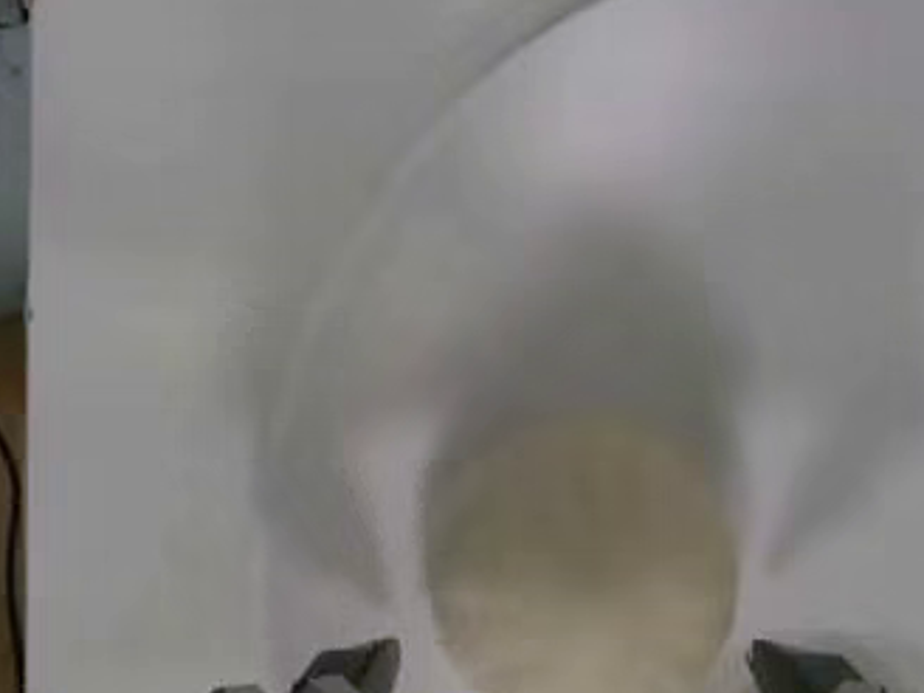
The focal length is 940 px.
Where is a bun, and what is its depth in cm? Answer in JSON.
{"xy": [581, 573], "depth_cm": 25.1}
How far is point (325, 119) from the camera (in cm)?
25.4
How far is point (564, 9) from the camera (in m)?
0.254
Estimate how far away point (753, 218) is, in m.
0.250
